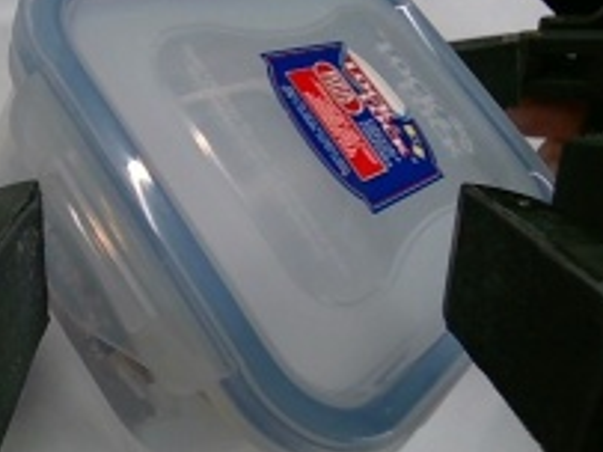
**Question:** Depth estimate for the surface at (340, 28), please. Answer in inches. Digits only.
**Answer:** 5.9

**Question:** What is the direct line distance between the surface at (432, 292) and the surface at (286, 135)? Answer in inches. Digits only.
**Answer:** 1.5

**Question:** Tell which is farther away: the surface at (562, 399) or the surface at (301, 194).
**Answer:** surface at (301, 194)

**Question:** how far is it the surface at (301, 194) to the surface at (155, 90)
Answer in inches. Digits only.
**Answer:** 1.2

